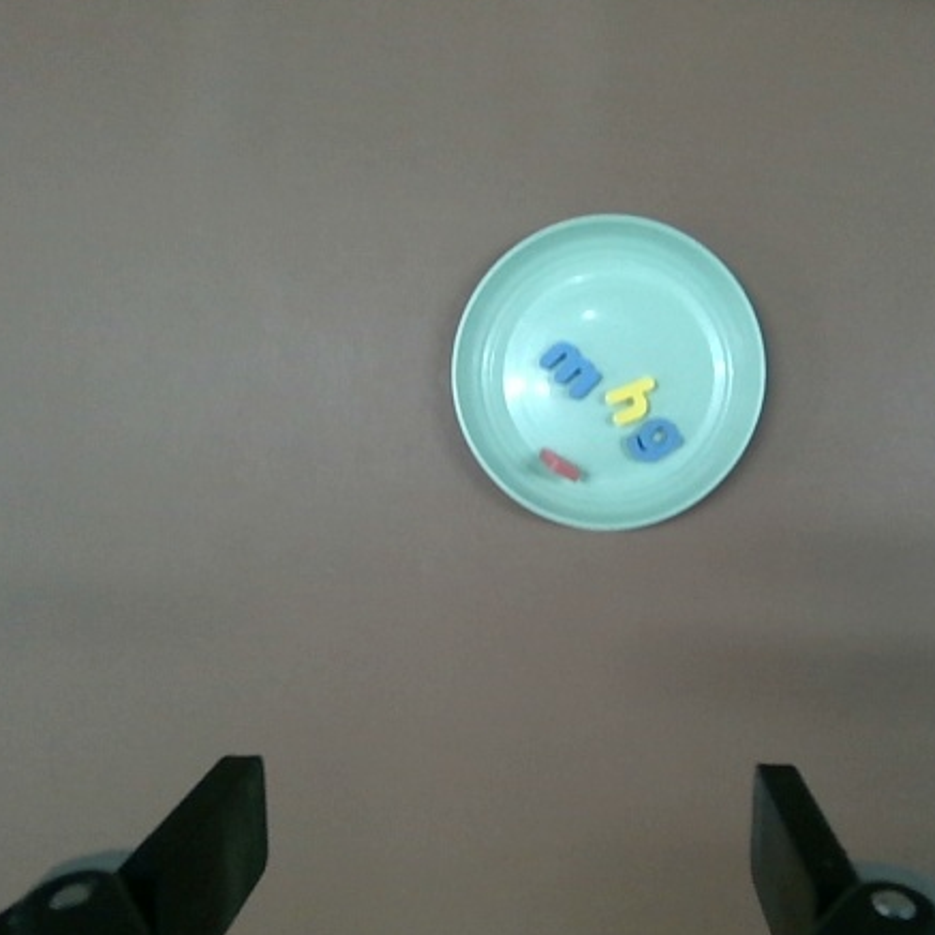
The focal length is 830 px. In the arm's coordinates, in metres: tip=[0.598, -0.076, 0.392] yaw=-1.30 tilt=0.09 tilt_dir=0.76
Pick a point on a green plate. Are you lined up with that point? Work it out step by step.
Green plate: pixel (638, 300)
Going straight down, the gripper lands at: (574, 576)
Offset right in the picture ≈ 0.045 m
Offset up in the picture ≈ 0.182 m
Picture right, in the arm's axes = (cos(yaw), sin(yaw)) = (cos(-1.30), sin(-1.30)) = (0.267, -0.964)
Picture up, in the arm's axes = (-sin(yaw), cos(yaw)) = (0.964, 0.267)
Move = offset right * picture right + offset up * picture up = 0.045 * (0.267, -0.964) + 0.182 * (0.964, 0.267) = (0.187, 0.005) m
Target = tip + move = (0.598, -0.076) + (0.187, 0.005) = (0.785, -0.071) m
Distance to move = sqrt(0.187^2 + 0.005^2) = 0.187 m
Lined up (within 0.02 m)? 0.187 >= 0.02, so no
